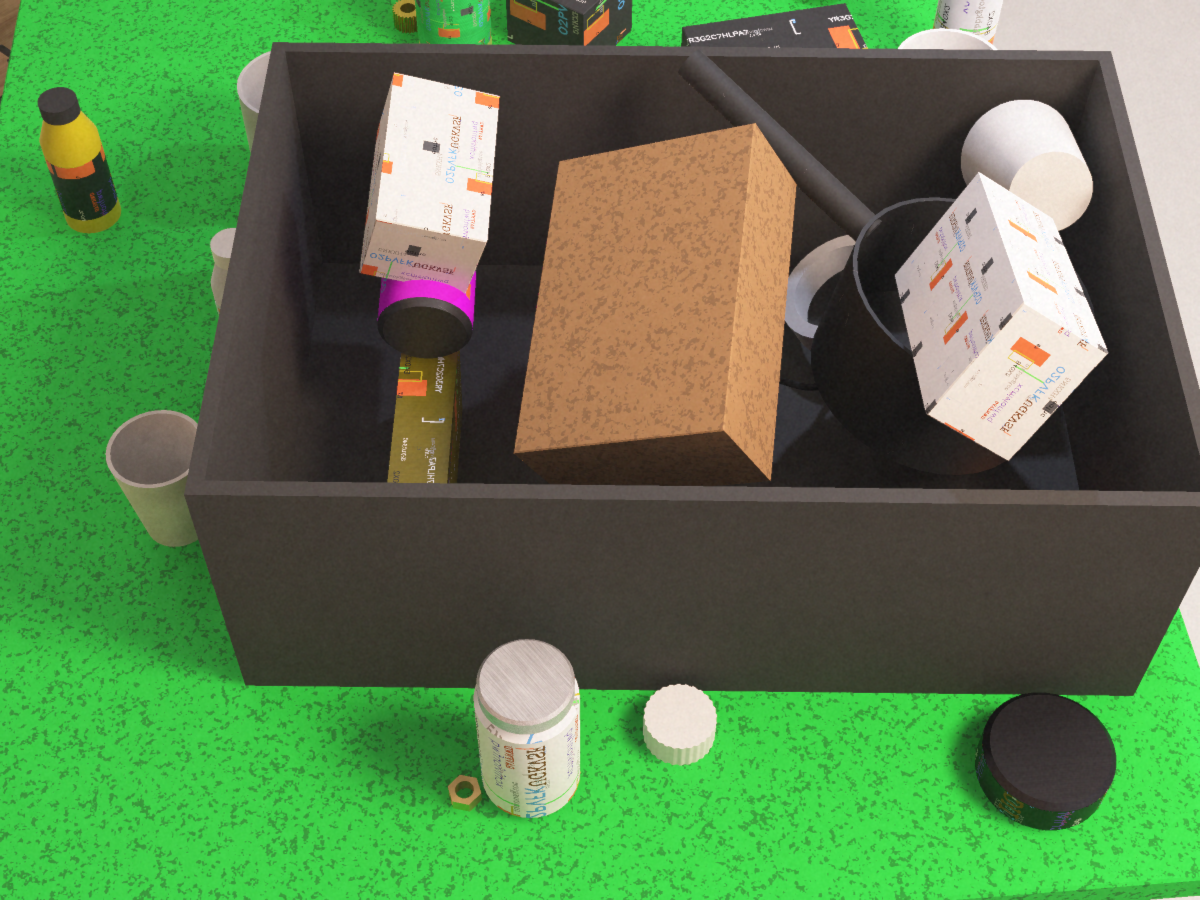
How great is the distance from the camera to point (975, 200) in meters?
1.083

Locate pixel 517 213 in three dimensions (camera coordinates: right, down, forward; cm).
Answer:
(-6.5, -18.6, 134.2)

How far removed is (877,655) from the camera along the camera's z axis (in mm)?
1115

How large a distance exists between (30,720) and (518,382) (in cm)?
43.0

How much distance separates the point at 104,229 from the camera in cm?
141.4

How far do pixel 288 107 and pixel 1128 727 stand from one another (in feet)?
2.385

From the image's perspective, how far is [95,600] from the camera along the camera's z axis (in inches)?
47.07

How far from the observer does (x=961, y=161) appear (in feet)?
4.101

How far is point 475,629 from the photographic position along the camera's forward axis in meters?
1.094

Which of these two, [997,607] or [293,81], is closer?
[997,607]

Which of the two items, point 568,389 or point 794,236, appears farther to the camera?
point 794,236

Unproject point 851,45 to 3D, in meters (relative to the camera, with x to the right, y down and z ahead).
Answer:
(0.214, -0.344, 1.454)

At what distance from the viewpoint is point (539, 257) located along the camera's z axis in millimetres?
1381

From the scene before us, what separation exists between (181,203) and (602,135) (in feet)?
1.272

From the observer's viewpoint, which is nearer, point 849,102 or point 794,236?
point 849,102

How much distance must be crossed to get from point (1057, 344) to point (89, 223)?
81.6 centimetres

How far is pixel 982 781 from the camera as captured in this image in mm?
1102
